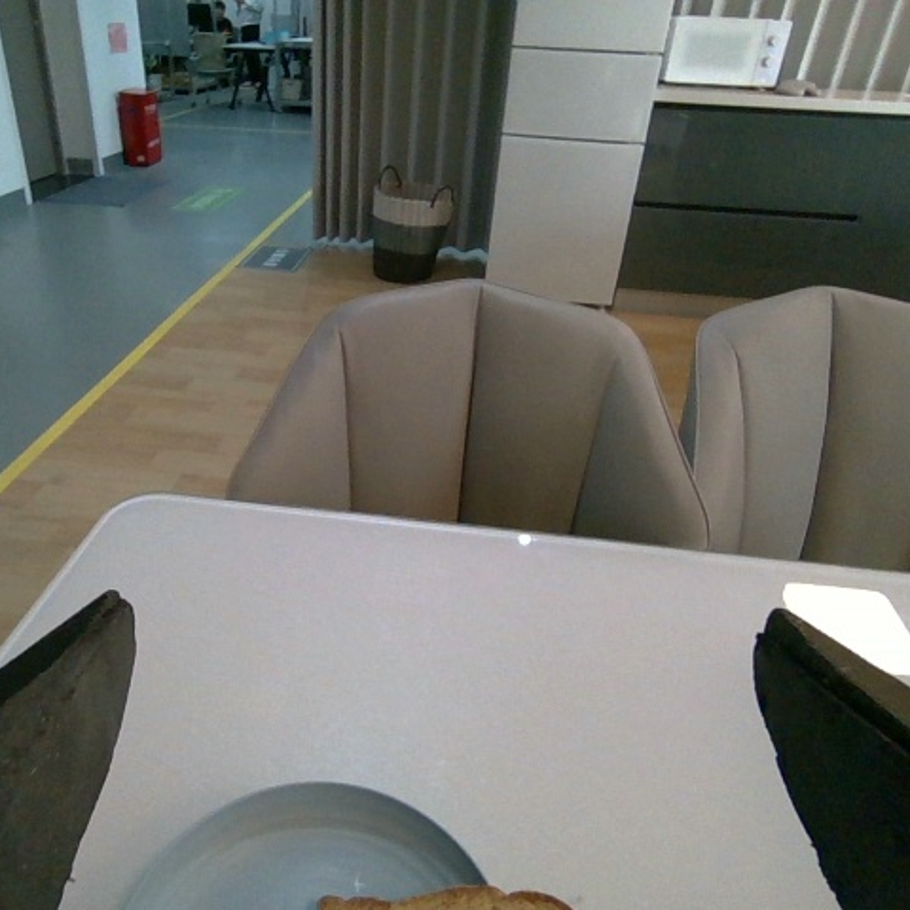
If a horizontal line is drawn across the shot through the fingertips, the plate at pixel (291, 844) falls below it.
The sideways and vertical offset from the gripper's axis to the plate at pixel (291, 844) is 5.5 centimeters left and 33.3 centimeters down.
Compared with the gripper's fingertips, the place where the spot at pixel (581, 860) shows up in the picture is lower.
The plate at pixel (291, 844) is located 38.6 centimeters from the end effector's fingertips.
